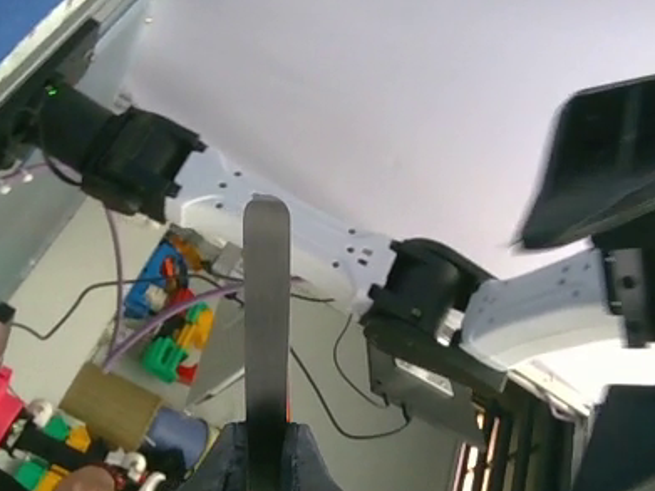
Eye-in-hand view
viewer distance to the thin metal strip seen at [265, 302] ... 11 cm
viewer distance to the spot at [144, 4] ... 77 cm
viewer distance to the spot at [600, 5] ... 67 cm
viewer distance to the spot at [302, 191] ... 95 cm
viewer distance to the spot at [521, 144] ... 80 cm
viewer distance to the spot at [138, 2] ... 75 cm
